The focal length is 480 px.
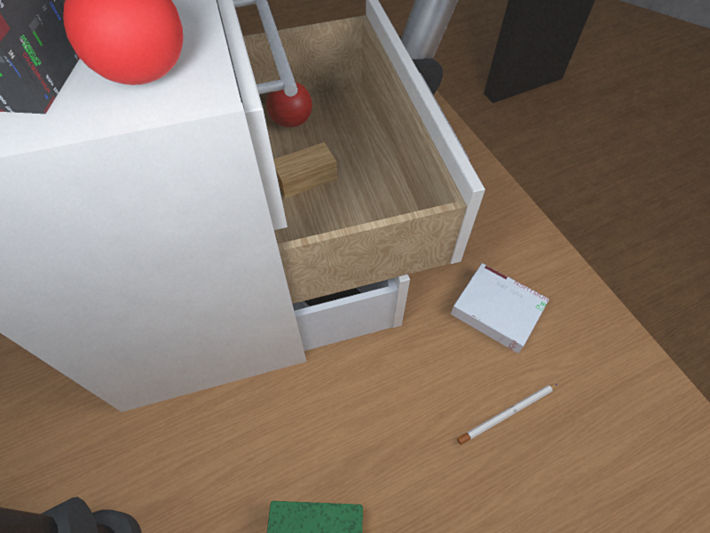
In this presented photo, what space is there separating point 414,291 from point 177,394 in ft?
1.122

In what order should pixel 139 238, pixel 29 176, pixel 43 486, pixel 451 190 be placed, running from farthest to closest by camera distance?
pixel 43 486 > pixel 451 190 > pixel 139 238 > pixel 29 176

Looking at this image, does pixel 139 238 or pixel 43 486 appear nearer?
pixel 139 238

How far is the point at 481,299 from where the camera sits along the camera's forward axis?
0.648m

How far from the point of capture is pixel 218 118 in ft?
0.929

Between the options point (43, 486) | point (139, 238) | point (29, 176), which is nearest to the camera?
point (29, 176)

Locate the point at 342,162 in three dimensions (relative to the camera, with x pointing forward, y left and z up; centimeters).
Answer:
(62.3, 1.7, 13.5)

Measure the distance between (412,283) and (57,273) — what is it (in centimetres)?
45.3

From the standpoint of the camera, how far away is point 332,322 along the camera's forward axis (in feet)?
1.919

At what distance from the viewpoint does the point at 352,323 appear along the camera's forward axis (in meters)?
0.604

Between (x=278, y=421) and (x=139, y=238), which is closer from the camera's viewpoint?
(x=139, y=238)

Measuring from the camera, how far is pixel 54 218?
0.311 meters

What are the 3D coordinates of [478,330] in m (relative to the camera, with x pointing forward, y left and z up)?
(0.653, -0.168, -0.087)

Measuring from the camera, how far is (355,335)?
2.087 ft

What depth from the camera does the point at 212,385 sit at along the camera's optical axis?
610 millimetres

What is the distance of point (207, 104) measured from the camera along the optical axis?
0.287 meters

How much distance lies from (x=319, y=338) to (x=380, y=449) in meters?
0.152

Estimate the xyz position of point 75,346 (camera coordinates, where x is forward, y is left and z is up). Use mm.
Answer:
(443, 257, -73)

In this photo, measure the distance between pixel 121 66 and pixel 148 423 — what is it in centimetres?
46.0

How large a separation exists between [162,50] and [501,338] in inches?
20.38

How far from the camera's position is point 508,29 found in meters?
1.966

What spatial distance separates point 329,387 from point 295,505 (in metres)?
0.145
